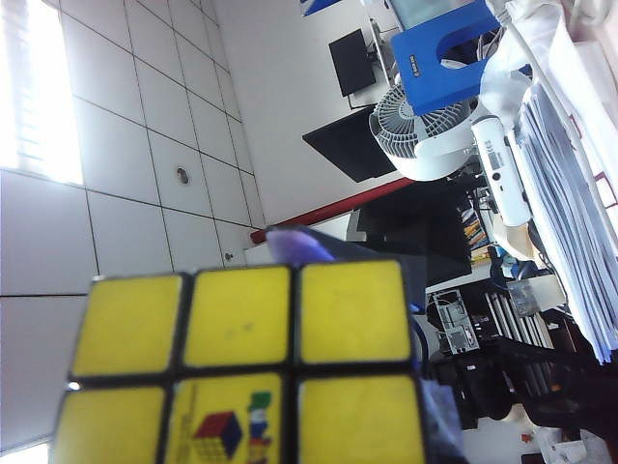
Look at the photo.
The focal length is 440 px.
From the lens, pixel x=450, y=333 is about 3.02 m away.
Pixel x=385, y=383 lies at roughly 0.06 m from the camera.
From pixel x=545, y=440 to pixel x=385, y=383 it is 3.10 m.
In camera coordinates, pixel x=545, y=440 has a depth of 2.58 m.
In this image, the depth of pixel x=333, y=56 is roughly 3.66 m.
Pixel x=316, y=32 appears at a camera distance of 3.99 m.
